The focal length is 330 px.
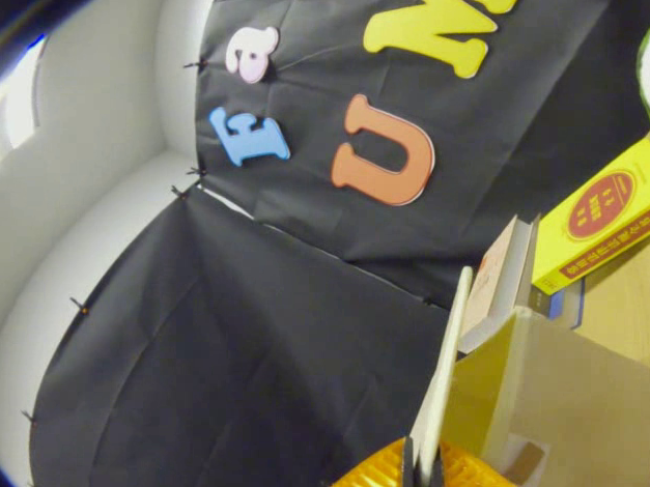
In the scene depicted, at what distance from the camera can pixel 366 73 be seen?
29.69 inches

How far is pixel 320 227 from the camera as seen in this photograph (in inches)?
46.60

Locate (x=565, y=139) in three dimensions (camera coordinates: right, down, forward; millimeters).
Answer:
(494, -292, 564)

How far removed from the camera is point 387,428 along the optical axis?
876mm

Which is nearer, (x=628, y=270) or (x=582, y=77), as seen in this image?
(x=628, y=270)

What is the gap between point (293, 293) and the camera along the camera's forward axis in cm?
114.3

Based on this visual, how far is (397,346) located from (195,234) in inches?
36.68

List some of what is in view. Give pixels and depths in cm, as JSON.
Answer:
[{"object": "tan cardboard storage box", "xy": [581, 430], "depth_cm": 12.3}, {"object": "yellow carton", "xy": [606, 213], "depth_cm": 33.3}]

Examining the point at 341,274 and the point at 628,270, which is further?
the point at 341,274

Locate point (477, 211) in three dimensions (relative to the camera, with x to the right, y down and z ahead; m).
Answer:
(0.399, -0.106, 0.826)

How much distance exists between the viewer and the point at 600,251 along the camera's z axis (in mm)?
328

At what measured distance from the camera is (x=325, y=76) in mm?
821

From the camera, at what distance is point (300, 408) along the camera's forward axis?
92.3 centimetres

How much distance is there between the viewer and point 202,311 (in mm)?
1111

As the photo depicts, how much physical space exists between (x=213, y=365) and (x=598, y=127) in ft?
4.275

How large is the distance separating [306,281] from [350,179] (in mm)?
426

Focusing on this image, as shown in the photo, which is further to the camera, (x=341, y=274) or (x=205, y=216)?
(x=205, y=216)

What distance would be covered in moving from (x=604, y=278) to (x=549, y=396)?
333 mm
